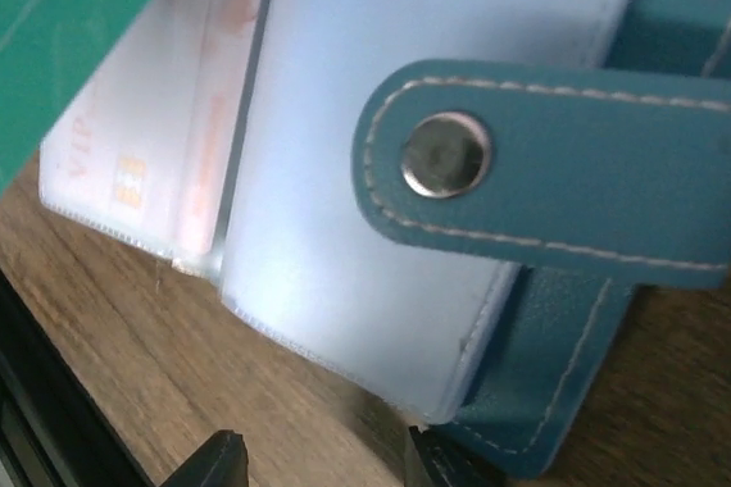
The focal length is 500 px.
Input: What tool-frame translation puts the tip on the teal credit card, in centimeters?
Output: 5.0 left, 7.2 up, 1.2 forward
